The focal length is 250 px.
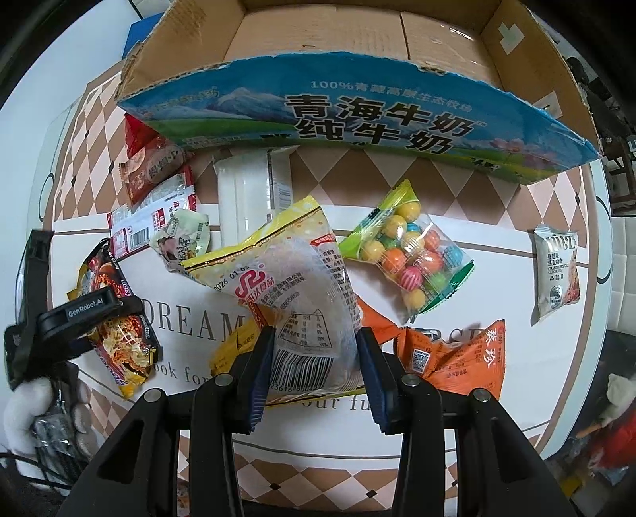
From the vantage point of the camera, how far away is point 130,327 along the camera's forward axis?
0.628 ft

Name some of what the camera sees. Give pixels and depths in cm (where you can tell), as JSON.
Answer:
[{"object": "open cardboard milk box", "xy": [357, 115], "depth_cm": 13.0}, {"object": "white oat cookie packet", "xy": [556, 271]}, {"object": "red-and-white barcoded packet", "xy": [151, 218], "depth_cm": 20.4}, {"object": "orange packet", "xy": [456, 357], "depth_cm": 15.4}, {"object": "yellow-edged clear snack bag", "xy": [295, 279]}, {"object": "cream cloth", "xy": [497, 246], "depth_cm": 18.1}]

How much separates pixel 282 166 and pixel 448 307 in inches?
7.15

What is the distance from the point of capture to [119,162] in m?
0.210

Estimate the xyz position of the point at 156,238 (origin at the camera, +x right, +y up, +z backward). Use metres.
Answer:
(-0.150, 0.029, -0.194)

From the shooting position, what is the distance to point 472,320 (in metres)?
0.186

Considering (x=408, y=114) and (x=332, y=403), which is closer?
(x=408, y=114)

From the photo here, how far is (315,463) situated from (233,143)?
327 mm

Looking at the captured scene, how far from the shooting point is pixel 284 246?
0.340 ft

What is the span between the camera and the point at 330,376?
4.40 inches

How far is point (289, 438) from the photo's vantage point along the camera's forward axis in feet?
0.671

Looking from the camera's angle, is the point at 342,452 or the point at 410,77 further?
the point at 342,452

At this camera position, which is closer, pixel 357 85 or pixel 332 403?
pixel 357 85

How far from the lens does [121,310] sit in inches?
7.17

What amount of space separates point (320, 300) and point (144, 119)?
0.172 m

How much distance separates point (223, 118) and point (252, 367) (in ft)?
0.505

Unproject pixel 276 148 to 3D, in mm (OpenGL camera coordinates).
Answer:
(-32, 97, -178)

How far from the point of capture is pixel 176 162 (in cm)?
19.7
